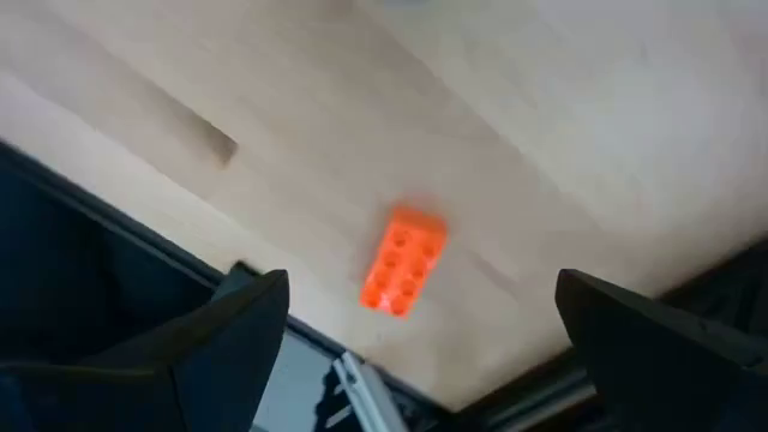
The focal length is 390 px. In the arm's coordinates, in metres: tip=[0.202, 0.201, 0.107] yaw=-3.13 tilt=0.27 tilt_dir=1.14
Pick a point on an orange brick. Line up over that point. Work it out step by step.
Orange brick: at (405, 261)
Where the gripper would land: (432, 137)
Gap right in the image ≈ -0.010 m
Gap up in the image ≈ -0.065 m
Image right, in the arm's axes = (cos(yaw), sin(yaw)) = (cos(-3.13), sin(-3.13)) = (-1.000, -0.012)
Image up, in the arm's axes = (-sin(yaw), cos(yaw)) = (0.012, -1.000)
Move = gap right · image right + gap up · image up = -0.010 · (-1.000, -0.012) + (-0.065) · (0.012, -1.000) = (0.009, 0.065) m
Target = tip + move = (0.202, 0.201) + (0.009, 0.065) = (0.211, 0.266) m
Distance to move = √(0.009² + 0.065²) = 0.066 m
Lined up to begin with (within 0.02 m)? 0.066 ≥ 0.02, so no
